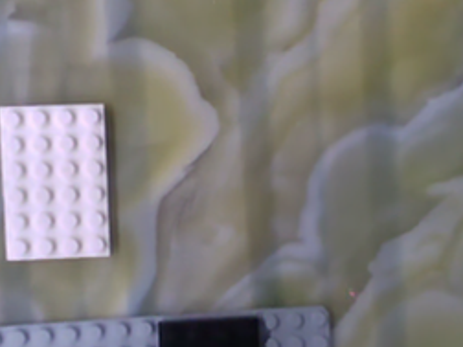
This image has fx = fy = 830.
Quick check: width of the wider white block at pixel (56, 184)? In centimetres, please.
Approximately 3.3 centimetres.
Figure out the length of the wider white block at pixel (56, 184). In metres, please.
I'd say 0.047 metres.
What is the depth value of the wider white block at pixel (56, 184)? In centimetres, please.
I'd estimate 25.8 centimetres.
